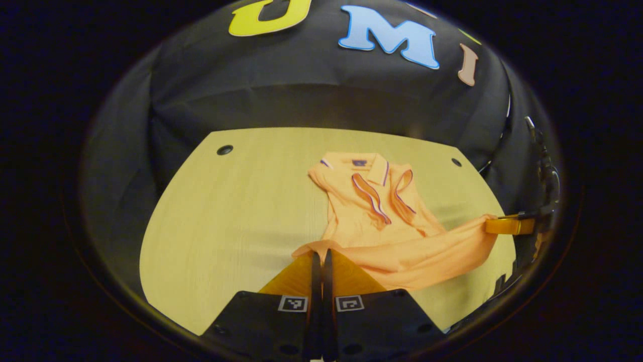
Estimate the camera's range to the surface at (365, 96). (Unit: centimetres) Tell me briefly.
Roughly 48.3 cm from the viewpoint.

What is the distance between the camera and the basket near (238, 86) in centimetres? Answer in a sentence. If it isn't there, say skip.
skip

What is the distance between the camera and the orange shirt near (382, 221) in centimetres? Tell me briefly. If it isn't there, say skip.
Looks like 27.3 cm.

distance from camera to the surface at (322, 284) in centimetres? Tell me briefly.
Depth: 8.6 cm.

